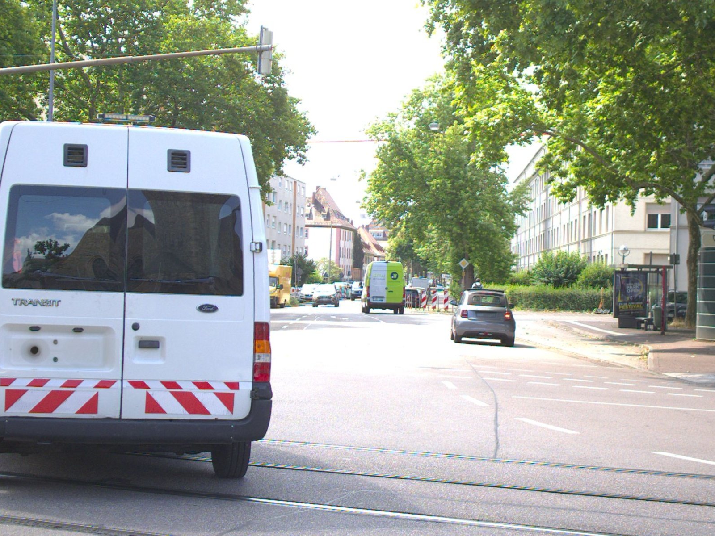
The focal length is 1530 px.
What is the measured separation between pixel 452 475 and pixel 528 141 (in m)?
46.3

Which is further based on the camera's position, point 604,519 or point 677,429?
point 677,429

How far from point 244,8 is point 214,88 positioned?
8754 mm

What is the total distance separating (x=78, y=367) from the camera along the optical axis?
904 centimetres

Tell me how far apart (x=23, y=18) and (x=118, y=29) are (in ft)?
54.0

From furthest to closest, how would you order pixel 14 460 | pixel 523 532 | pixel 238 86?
pixel 238 86 > pixel 14 460 > pixel 523 532

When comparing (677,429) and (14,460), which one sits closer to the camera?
(14,460)

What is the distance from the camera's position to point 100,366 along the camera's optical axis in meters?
9.06

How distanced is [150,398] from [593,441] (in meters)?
5.85

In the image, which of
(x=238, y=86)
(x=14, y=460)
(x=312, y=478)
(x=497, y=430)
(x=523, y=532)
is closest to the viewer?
(x=523, y=532)

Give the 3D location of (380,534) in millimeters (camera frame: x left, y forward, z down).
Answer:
(-130, 8518, 1472)

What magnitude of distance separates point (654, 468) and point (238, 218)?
13.2 feet

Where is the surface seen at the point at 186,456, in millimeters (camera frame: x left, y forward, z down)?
(1069, 9565, 1173)

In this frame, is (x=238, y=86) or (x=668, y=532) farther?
(x=238, y=86)

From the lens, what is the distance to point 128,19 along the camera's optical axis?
2810 inches

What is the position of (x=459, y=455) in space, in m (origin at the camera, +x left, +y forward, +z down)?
(-0.82, 12.40, 1.51)

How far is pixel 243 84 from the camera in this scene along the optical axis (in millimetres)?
72089

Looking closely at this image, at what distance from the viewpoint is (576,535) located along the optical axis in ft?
28.4

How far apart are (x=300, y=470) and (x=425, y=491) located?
1.32m

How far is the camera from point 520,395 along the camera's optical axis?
1907cm

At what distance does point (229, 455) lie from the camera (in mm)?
9955

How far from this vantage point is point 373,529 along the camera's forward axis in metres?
8.64

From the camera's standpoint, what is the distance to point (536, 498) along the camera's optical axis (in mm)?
10017
